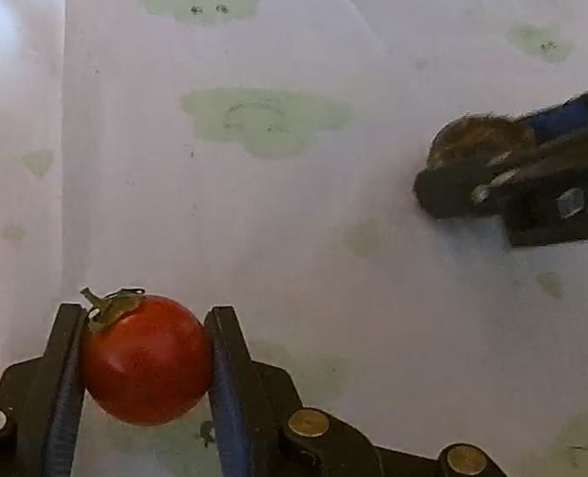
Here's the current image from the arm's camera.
The nearer to the camera, of pixel (242, 382) and pixel (521, 265), is pixel (242, 382).
Out of pixel (201, 231) and pixel (473, 231), closest to the camera is pixel (201, 231).
The distance between the lens and pixel (343, 371) is 0.155 meters.
The depth at pixel (303, 378) is 0.150 meters.
The distance between the lens and pixel (84, 266) is 0.152 meters.
The direct distance between pixel (84, 266) and pixel (201, 231) works out to 0.040 meters.
